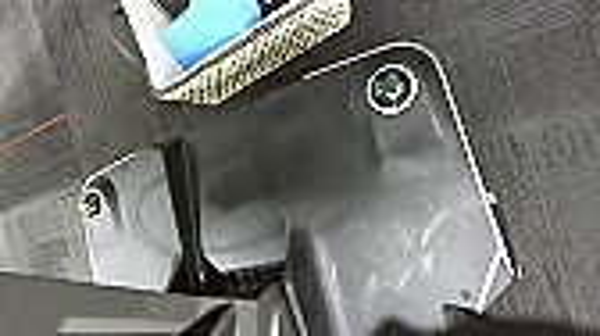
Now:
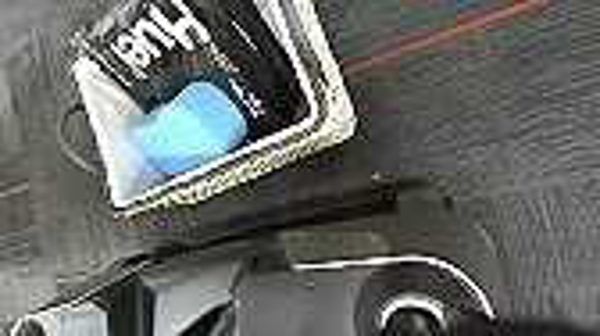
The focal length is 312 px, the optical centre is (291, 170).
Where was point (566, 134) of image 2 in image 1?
out of view
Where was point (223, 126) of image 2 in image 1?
[243, 8]
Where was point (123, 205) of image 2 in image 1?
[162, 88]
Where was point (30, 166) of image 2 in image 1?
[66, 97]
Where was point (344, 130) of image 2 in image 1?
[341, 12]
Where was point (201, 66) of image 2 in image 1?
out of view
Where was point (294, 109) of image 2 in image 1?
out of view
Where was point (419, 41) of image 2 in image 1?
out of view
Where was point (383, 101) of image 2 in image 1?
out of view
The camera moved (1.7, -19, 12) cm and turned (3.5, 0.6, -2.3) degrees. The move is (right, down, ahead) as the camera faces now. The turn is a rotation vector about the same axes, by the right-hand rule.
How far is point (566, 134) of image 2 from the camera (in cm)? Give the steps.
Match in image 1: out of view, so can't triangulate
Depth ≈ 41.3 cm
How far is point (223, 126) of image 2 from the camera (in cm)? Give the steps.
Match in image 1: (243, 8)
Lens distortion: small
With the camera's turn undone = (243, 8) rotated by (-3.5, -0.6, 2.3) degrees = (247, 29)
Disparity in y = 29 - 126 = -97 px
Pixels from centre = 29 - 170 = -141 px
Depth = (focal length * move down - pixels from centre * move ahead) / disparity = (312 * (-19) - (-141) * 12) / (-97) = (-5928 - (-1692)) / (-97) = -4236 / (-97) = 43.7 cm
